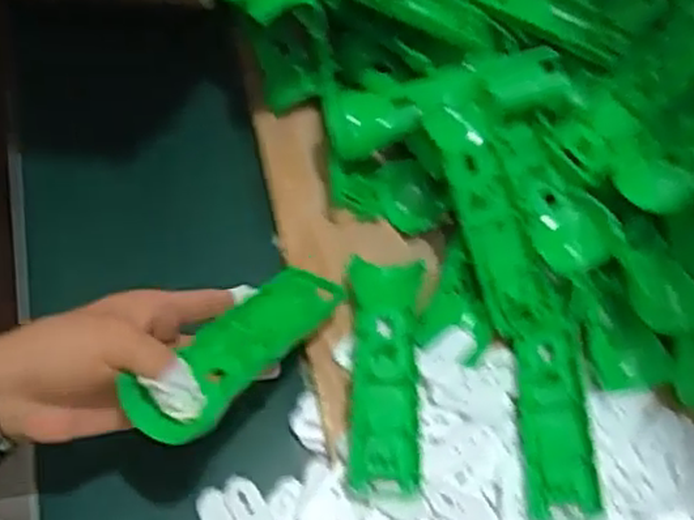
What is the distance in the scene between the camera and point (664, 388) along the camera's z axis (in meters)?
0.51

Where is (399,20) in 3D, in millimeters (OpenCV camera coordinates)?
(36, -164, 543)

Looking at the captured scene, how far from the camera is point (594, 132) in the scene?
1.714 feet

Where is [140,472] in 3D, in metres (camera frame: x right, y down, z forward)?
(-0.126, 0.130, 0.482)

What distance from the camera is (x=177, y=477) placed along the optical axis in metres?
0.48

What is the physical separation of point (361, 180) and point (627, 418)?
0.24 meters

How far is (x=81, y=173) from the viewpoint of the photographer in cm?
62.2

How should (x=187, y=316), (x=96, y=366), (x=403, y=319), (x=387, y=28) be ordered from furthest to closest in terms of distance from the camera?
(x=387, y=28) > (x=403, y=319) > (x=187, y=316) > (x=96, y=366)

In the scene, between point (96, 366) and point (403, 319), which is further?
point (403, 319)

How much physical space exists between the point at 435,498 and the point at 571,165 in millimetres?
229

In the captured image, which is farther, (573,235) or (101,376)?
(573,235)

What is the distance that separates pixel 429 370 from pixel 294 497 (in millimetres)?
116

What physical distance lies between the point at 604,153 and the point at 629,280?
8.4 cm

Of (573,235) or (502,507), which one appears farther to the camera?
(573,235)

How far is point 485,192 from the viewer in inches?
20.60

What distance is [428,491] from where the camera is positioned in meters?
0.47

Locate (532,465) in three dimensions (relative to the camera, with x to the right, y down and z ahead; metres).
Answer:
(0.112, 0.124, 0.477)

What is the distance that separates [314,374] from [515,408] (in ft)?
0.43

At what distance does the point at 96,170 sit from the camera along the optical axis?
0.62 meters

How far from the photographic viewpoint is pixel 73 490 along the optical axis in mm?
474

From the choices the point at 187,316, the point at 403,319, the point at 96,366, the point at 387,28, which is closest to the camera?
the point at 96,366

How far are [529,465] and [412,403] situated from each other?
79 millimetres

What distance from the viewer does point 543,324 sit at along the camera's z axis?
0.52 m
